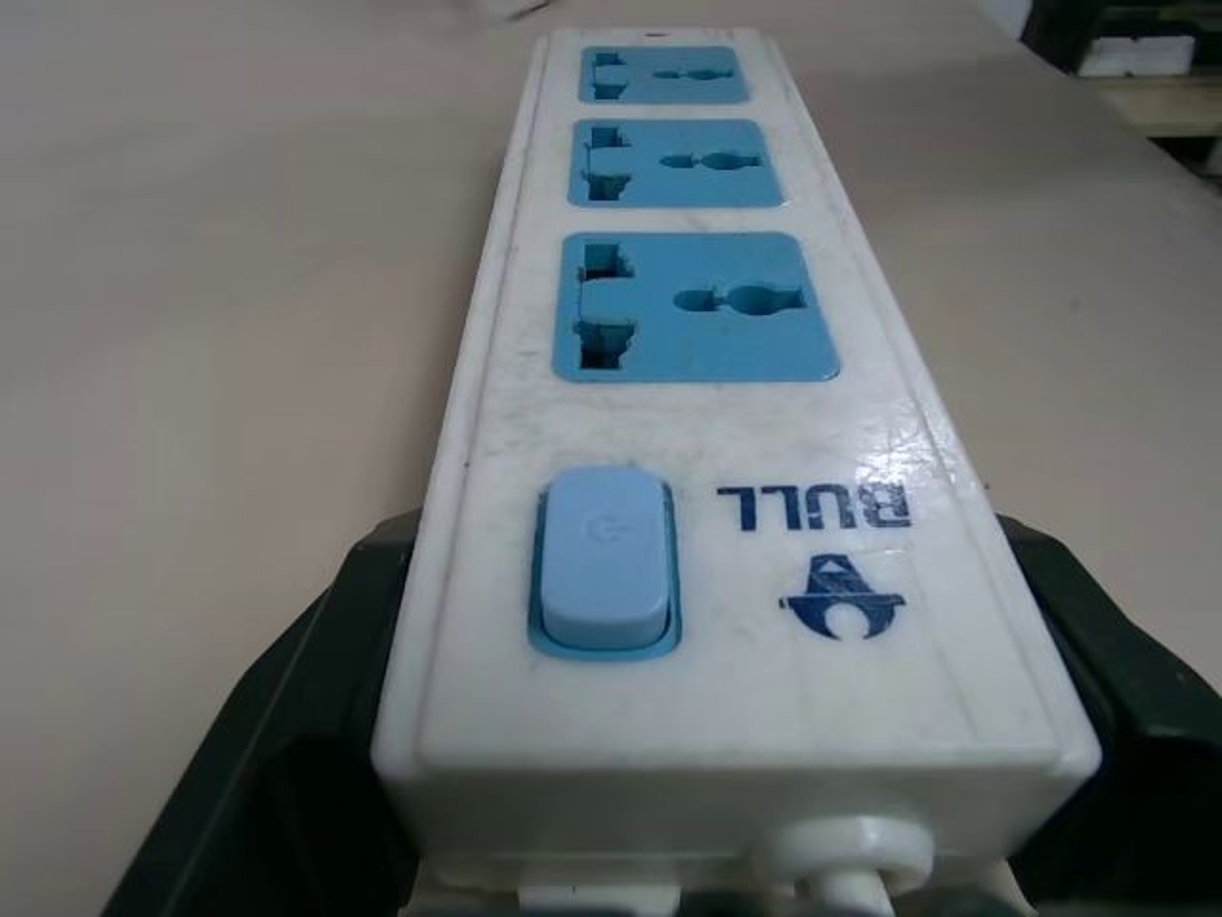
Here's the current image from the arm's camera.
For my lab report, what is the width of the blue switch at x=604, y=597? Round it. The real width of the blue switch at x=604, y=597 is roughly 1 cm.
